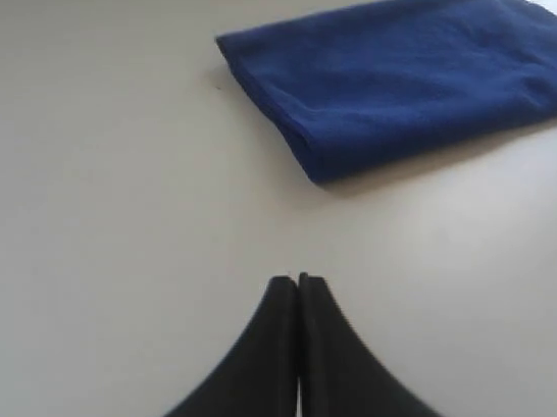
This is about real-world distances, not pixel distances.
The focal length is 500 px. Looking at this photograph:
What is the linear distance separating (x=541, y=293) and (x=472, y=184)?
8.4 cm

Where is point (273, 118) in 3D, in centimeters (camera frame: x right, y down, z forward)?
(-0.3, -6.3, 35.0)

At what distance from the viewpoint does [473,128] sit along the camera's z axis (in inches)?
13.80

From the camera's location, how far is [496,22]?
0.426 metres

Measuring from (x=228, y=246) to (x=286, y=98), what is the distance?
0.399 feet

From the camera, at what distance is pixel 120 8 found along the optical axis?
1.494ft

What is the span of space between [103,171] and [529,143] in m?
0.297

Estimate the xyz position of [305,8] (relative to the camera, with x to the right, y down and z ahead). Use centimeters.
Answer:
(2.6, -19.0, 46.8)

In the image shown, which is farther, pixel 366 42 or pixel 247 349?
pixel 366 42

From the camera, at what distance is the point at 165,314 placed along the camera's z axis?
257 millimetres

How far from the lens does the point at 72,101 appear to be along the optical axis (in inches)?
14.42

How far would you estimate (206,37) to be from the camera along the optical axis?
431 mm

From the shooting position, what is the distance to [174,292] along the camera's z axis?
26.6cm

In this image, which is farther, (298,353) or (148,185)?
(148,185)

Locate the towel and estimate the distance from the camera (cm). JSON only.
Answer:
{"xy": [424, 70], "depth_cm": 38.1}

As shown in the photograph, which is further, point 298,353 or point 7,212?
point 7,212

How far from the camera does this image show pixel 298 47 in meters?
0.386

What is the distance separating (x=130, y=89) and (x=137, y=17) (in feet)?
0.346
